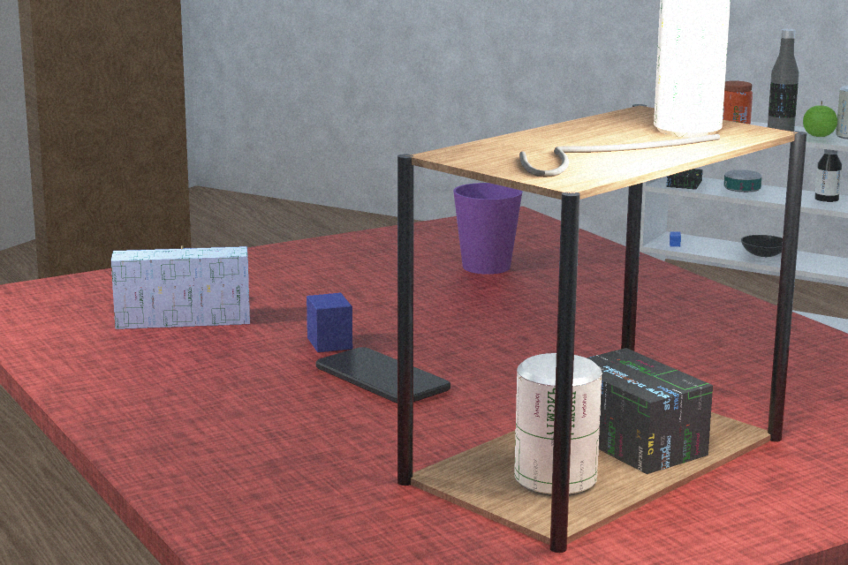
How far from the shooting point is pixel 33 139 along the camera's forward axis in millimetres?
4597

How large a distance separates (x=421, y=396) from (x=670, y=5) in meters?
0.482

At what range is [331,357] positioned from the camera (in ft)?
5.473

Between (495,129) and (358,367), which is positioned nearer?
(358,367)

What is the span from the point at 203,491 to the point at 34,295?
631mm

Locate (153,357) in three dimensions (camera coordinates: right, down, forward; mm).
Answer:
(-300, 83, 1689)

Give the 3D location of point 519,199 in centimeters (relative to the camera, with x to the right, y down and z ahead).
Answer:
(12.4, -10.7, 197.7)

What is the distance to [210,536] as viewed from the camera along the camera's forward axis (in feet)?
4.196

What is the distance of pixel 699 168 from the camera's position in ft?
16.253

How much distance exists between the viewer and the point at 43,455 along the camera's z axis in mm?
3544

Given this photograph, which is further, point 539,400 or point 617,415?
point 617,415

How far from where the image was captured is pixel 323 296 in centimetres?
173.2

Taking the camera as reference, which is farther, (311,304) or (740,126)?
(311,304)

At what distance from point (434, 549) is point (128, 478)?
0.308 metres

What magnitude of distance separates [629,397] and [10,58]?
4.067 m

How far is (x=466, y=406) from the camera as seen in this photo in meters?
1.556

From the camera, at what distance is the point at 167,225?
4.819 m
